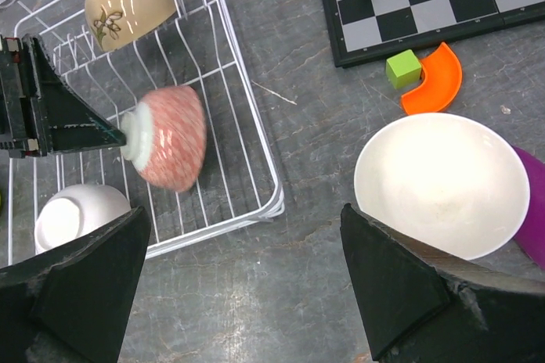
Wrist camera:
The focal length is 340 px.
(1) Which way should the gripper drift, right or left, to bump into the rack near column 187, row 54?
Solution: Left
(2) Viewed in portrait after an anticlockwise quarter-turn, does the rack near column 187, row 54 lie toward the bottom or top?
Solution: Bottom
